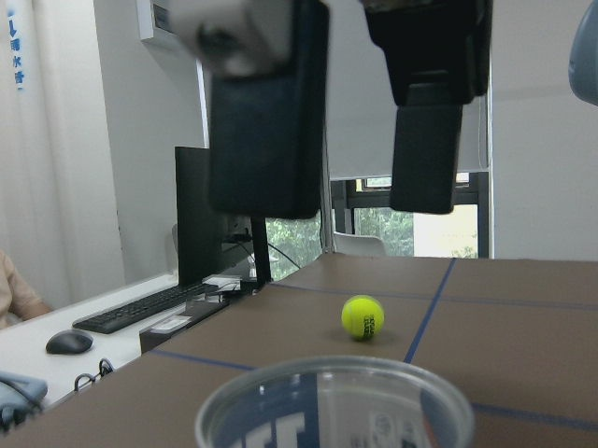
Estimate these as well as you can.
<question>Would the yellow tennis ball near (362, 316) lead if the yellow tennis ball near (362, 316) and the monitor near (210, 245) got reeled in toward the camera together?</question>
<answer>Yes.</answer>
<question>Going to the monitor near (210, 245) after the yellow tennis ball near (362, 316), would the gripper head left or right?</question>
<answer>Left.</answer>
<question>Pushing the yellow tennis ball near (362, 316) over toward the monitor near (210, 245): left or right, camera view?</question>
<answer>Left.</answer>
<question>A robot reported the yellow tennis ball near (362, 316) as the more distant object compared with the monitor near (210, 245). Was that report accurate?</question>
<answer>No.</answer>
